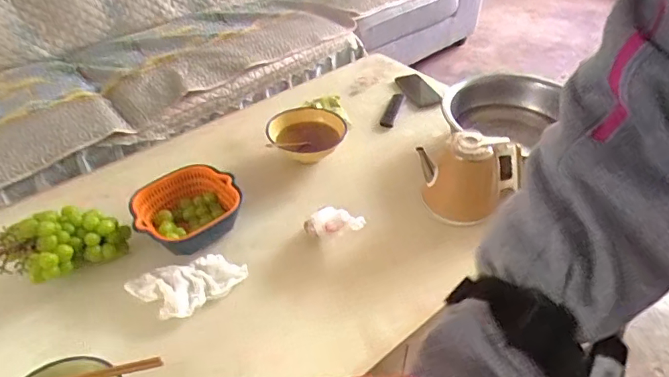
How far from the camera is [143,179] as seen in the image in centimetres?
113.4

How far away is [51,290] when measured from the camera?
0.801 metres

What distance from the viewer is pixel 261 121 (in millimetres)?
1233

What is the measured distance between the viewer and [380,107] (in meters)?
1.248

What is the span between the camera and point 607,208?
0.796 ft

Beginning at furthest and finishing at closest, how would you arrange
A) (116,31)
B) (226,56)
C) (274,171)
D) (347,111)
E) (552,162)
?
1. (116,31)
2. (226,56)
3. (347,111)
4. (274,171)
5. (552,162)

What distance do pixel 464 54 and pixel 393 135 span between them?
56.30 inches

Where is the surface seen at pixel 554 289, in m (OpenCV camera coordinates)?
(0.116, 0.053, 0.246)

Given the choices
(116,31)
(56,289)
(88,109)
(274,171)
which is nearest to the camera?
(56,289)

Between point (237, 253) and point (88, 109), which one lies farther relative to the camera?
point (88, 109)

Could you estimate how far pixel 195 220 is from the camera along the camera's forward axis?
90.2cm

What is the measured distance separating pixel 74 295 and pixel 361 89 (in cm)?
82.3

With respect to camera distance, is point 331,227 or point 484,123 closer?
point 331,227

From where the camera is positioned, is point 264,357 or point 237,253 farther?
point 237,253

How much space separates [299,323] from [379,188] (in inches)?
15.36

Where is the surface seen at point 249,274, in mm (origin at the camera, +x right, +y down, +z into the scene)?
(-155, 156, 841)

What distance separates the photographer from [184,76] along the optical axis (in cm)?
147.7

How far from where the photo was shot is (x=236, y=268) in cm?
83.3

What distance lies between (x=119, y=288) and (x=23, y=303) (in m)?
0.154

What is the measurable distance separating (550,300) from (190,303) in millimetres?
646

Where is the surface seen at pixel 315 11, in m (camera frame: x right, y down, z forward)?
(-0.073, -0.677, 1.777)

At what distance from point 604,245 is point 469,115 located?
0.927 m

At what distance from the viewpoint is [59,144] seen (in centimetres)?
131.9
